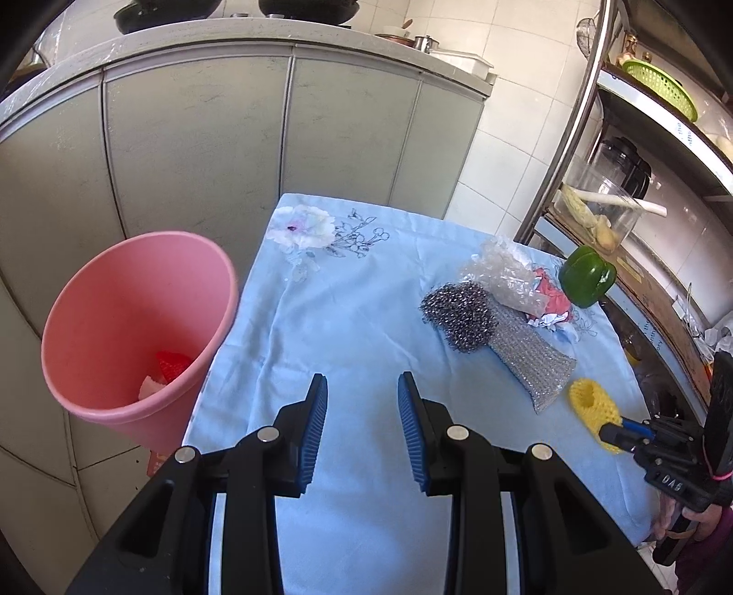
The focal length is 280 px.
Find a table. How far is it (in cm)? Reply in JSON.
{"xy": [366, 321], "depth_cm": 24.1}
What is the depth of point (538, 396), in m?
0.213
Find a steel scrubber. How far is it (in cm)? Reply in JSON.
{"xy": [460, 316], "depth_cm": 22.9}
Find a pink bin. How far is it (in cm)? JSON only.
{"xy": [137, 330], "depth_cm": 28.8}
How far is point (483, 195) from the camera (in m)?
0.992
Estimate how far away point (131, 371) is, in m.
0.279
